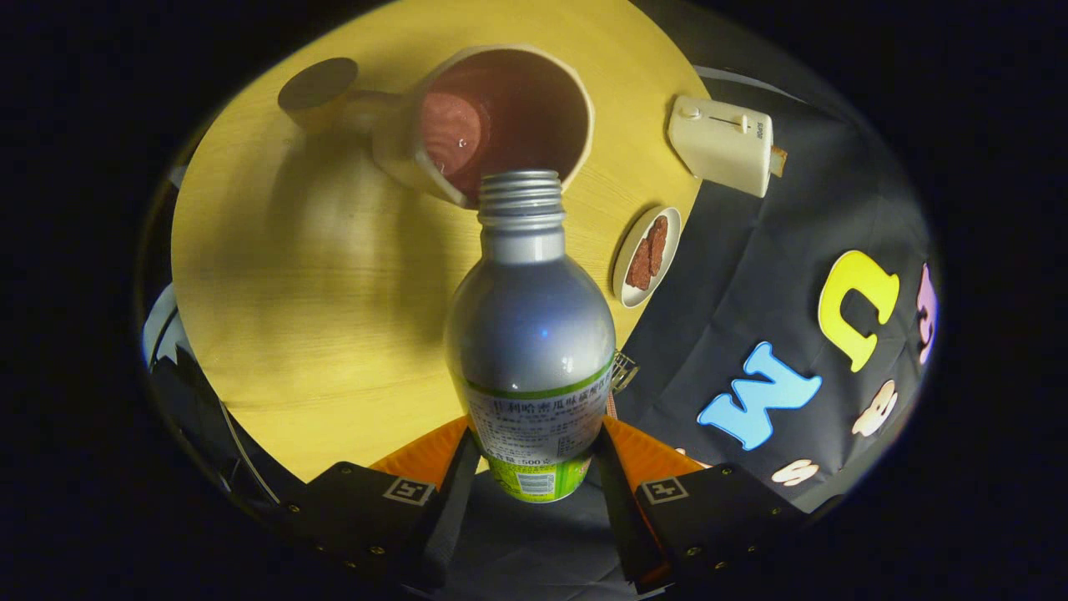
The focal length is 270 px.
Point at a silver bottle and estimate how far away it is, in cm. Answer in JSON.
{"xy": [528, 324], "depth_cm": 7.6}
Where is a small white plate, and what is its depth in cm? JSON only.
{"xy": [632, 295], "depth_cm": 46.4}
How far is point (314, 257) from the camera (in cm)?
14.1
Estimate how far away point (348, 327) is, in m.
0.185
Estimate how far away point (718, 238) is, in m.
0.579
